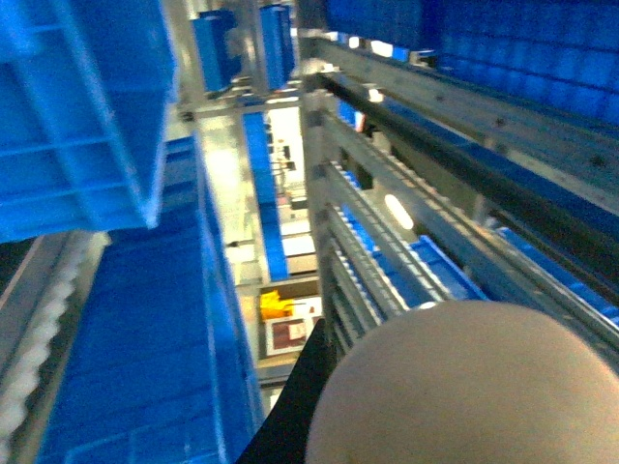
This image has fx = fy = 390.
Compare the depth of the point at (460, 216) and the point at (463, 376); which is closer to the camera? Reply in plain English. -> Of the point at (460, 216) and the point at (463, 376), the camera is closer to the point at (463, 376).
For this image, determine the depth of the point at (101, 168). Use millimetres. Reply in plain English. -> The range from the camera to the point at (101, 168) is 218mm.
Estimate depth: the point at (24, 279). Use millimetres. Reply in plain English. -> The estimated depth of the point at (24, 279) from the camera is 379mm.
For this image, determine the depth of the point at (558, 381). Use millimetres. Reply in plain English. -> By my estimate, the point at (558, 381) is 67mm from the camera.
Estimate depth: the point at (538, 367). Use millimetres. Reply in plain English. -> Relative to the camera, the point at (538, 367) sits at a depth of 68mm.
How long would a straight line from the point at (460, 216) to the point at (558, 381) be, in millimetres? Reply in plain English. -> The point at (558, 381) lies at a distance from the point at (460, 216) of about 466mm.
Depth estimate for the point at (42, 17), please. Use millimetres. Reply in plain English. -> Seen from the camera, the point at (42, 17) lies at a depth of 171mm.
